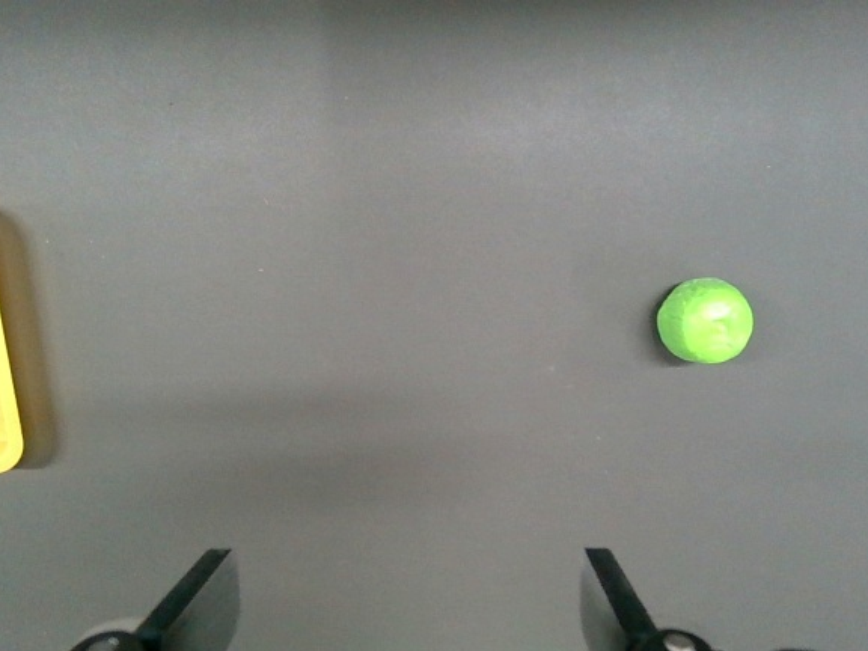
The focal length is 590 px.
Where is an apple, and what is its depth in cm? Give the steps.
Pixel: (706, 321)
Edge pixels: (705, 278), (705, 363)
Size in the image = 363 - 278 = 85 px
Actual size ≈ 7.3 cm
Depth = focal length · actual size / size in the image = 590 · 7.3 / 85 = 50.7 cm
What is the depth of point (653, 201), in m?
0.519
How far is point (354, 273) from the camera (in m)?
0.544
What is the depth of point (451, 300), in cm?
54.7
